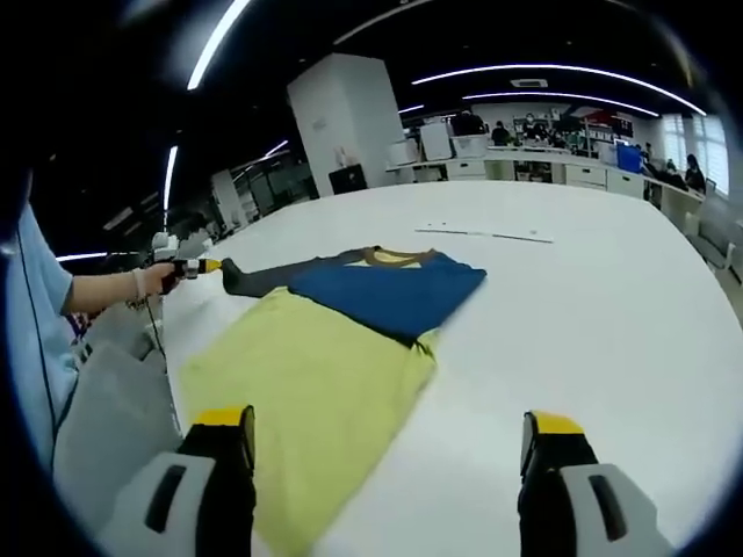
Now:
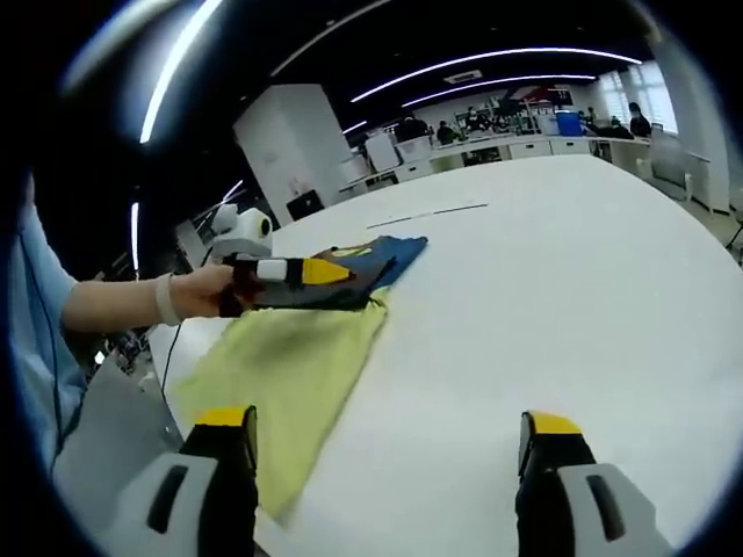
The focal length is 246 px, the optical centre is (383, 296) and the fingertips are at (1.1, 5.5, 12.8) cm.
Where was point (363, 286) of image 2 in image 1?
[410, 316]
